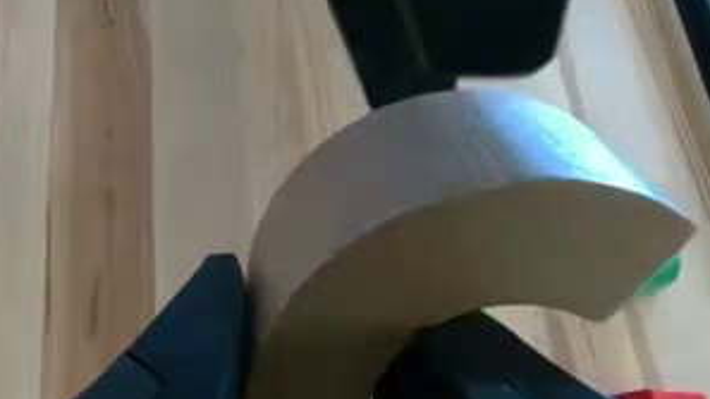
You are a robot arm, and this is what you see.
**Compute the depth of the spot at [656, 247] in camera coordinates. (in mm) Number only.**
87

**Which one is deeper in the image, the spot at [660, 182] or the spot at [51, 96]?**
spot at [660, 182]

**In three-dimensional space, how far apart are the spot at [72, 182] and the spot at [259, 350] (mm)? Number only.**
252

